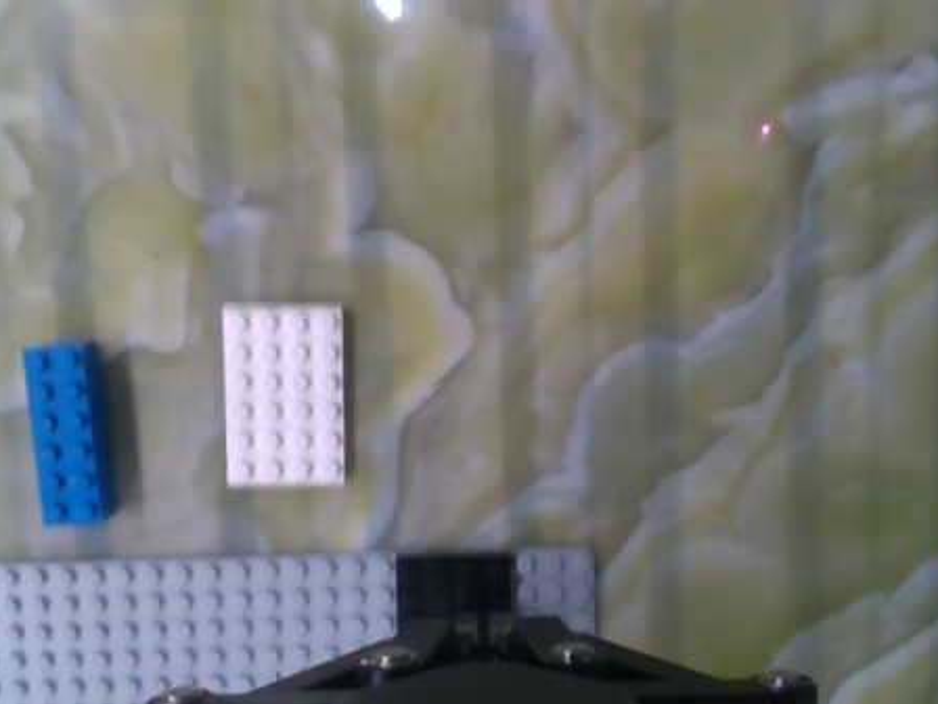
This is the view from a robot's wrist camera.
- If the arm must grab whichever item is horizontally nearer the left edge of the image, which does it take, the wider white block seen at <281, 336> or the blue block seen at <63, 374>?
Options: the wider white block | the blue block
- the blue block
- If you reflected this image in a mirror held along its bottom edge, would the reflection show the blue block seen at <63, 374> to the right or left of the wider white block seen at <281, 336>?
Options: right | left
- left
